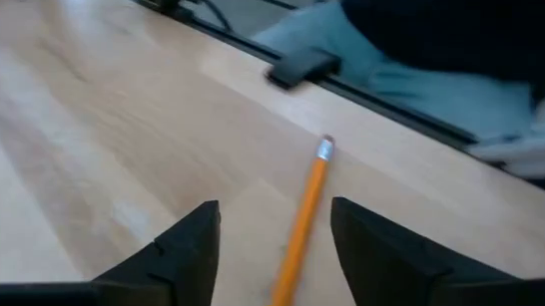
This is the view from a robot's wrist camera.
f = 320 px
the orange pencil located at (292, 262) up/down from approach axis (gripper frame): down 3.5 cm
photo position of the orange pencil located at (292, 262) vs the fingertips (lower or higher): lower
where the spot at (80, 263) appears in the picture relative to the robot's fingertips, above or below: below
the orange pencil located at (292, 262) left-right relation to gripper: right
